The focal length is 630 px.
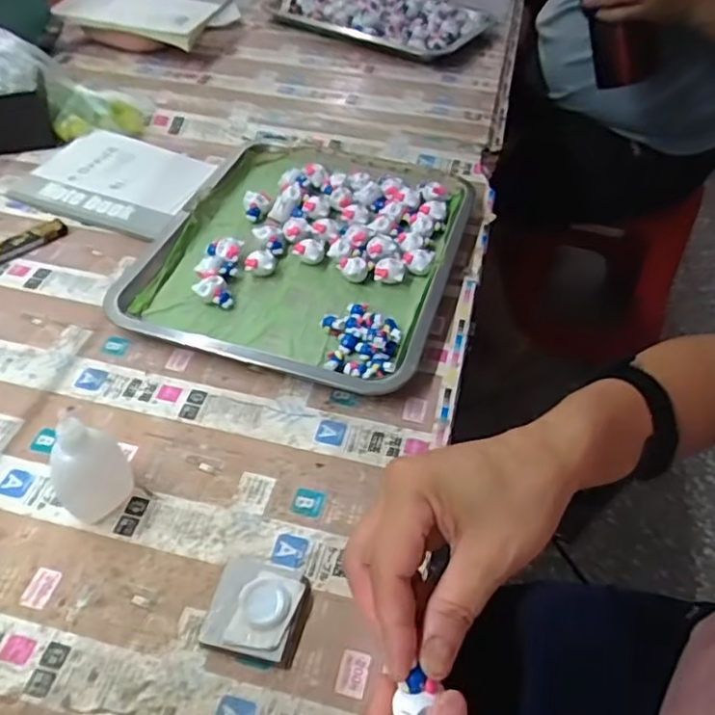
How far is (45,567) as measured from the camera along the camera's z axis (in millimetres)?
382

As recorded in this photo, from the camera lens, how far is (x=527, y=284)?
1.27 meters

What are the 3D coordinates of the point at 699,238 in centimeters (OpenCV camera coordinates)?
(86.8, -30.2, 160.2)

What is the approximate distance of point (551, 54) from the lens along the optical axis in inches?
35.62

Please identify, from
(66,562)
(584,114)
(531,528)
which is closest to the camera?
(531,528)

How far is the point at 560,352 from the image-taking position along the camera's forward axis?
1.33m

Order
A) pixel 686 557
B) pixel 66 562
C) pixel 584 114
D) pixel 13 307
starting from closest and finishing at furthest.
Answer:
pixel 66 562 → pixel 13 307 → pixel 584 114 → pixel 686 557

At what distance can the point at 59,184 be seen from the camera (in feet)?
2.08

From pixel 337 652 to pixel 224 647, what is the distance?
0.06 metres

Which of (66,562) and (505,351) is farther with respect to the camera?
(505,351)

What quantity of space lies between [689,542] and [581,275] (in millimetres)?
544

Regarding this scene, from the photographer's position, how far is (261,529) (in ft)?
1.32

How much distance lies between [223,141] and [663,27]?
19.75 inches

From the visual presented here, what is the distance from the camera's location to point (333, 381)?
0.47 meters

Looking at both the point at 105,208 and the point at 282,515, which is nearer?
the point at 282,515

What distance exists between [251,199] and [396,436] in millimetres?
287

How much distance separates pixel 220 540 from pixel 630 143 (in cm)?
82.2

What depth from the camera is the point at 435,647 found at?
0.27 meters

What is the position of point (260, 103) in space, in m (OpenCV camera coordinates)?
(-0.109, -0.286, 0.711)

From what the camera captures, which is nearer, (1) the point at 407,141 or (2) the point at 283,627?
(2) the point at 283,627

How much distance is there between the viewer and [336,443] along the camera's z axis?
0.45m

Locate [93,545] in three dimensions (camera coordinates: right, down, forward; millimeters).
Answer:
(-164, 117, 391)

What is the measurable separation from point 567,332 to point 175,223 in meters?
0.96
